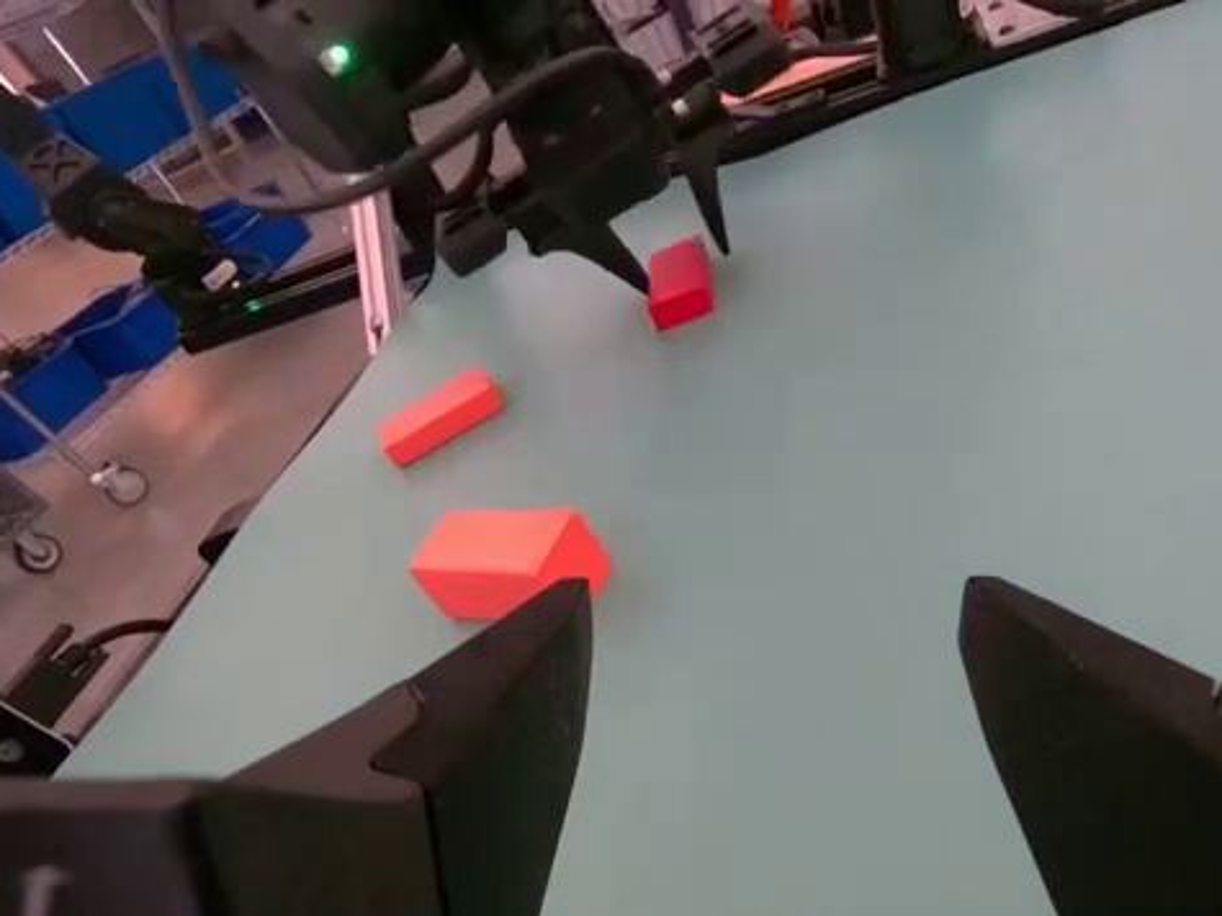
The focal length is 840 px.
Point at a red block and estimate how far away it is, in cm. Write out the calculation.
Pixel: (495, 554)
Endpoints: (410, 564), (608, 564)
Apparent size = 608 - 410 = 198 px
Real size ~ 6.6 cm
Distance from the camera = focal length * real size / apparent size = 840 * 6.6 / 198 = 28.0 cm
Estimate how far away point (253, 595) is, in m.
0.357
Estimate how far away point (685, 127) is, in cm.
36.0
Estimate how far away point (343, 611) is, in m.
0.325
